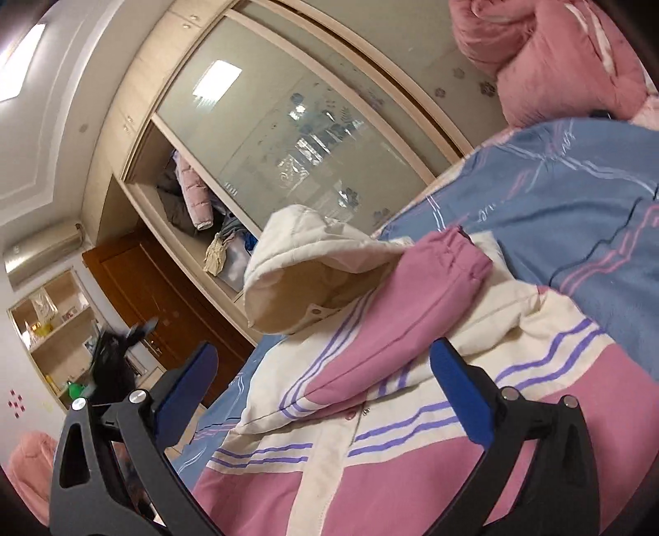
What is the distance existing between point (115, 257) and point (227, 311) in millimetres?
1428

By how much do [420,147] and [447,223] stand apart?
574mm

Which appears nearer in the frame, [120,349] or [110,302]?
[120,349]

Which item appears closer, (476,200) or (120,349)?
(120,349)

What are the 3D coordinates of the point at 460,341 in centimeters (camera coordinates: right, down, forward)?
(11.9, 6.4, 19.6)

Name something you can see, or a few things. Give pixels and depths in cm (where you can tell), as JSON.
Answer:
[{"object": "pink-and-cream hooded jacket", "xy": [412, 371], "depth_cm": 22.2}, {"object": "bed", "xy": [577, 215]}]

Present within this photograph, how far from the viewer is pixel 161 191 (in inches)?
57.75

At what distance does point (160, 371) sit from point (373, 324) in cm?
174.9

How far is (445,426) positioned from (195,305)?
8.187 feet

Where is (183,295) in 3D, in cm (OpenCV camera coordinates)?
(-138.7, 25.1, 218.2)

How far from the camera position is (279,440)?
299 mm

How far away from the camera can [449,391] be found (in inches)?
3.43

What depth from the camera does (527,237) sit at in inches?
10.70

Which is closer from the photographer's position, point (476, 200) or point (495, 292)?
point (495, 292)

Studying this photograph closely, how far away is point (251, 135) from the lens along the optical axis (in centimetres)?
104.9

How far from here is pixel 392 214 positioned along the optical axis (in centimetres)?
106.5

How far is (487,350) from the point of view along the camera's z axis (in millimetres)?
184

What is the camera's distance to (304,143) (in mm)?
1020
